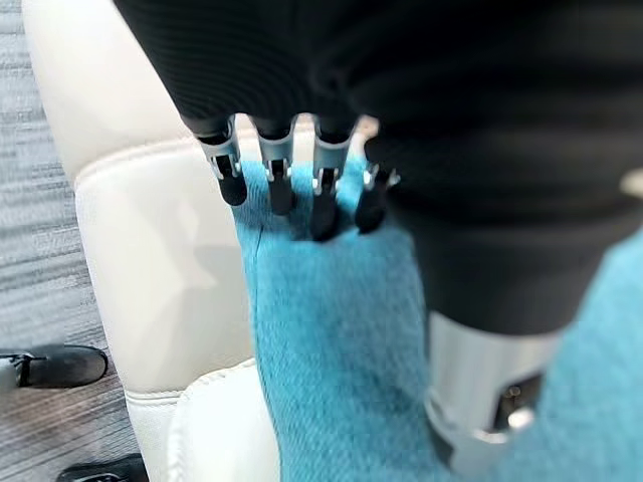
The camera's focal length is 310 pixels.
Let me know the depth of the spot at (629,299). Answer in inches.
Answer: 5 in
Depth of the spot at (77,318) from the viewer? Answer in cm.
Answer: 57 cm
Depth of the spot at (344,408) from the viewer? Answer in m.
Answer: 0.12 m
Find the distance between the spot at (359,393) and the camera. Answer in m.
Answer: 0.12 m
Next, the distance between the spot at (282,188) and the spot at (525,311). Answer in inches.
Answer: 5 in
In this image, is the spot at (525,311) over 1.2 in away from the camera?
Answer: Yep
